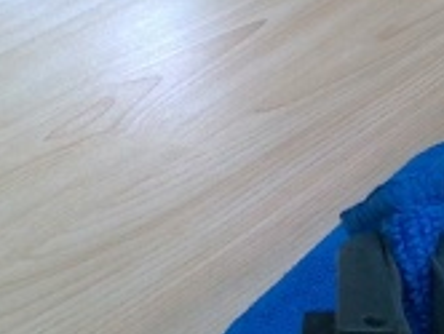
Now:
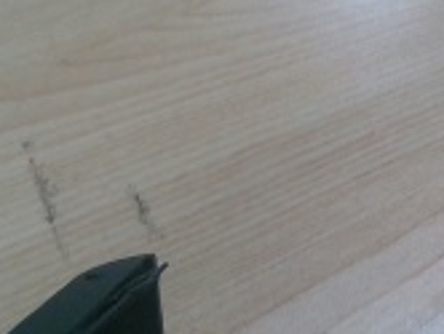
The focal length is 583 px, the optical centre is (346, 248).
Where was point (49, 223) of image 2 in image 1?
out of view
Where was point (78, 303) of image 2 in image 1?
on the gripper
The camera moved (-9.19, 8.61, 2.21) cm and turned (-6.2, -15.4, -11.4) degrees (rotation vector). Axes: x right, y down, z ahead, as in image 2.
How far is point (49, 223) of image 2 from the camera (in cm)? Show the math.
In image 1: out of view, so can't triangulate
Estimated depth ≈ 14.5 cm
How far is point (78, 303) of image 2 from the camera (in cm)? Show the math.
In image 1: it moves with the camera, so can't triangulate
Estimated depth ≈ 7.6 cm
